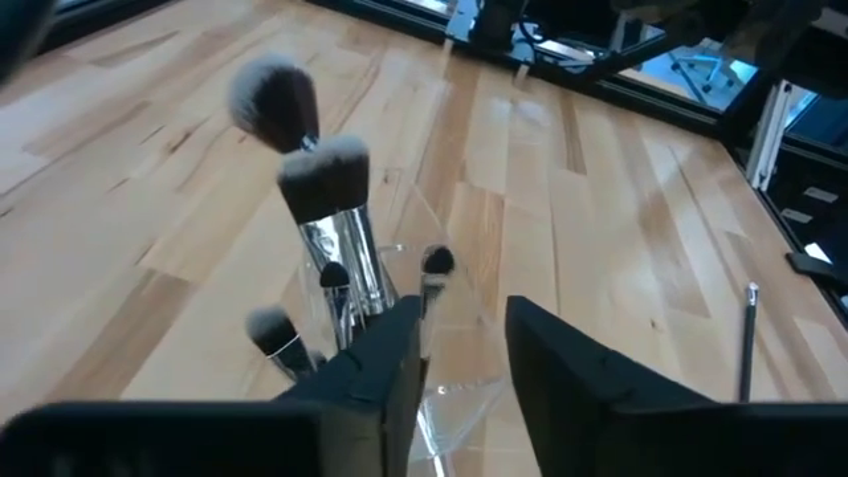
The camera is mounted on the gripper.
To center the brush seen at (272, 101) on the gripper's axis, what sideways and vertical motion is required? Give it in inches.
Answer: 3 to the left, 2 up
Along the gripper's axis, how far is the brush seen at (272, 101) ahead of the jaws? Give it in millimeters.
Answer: 95
